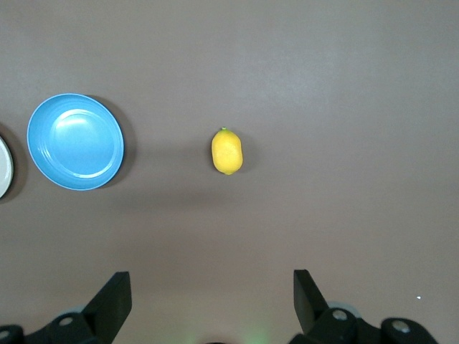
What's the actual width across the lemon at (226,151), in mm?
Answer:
60
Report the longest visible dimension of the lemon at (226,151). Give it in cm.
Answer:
9.5
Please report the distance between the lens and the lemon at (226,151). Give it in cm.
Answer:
52.5
